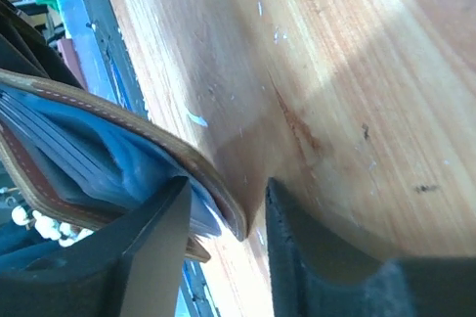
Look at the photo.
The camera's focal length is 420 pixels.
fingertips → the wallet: 1.8 in
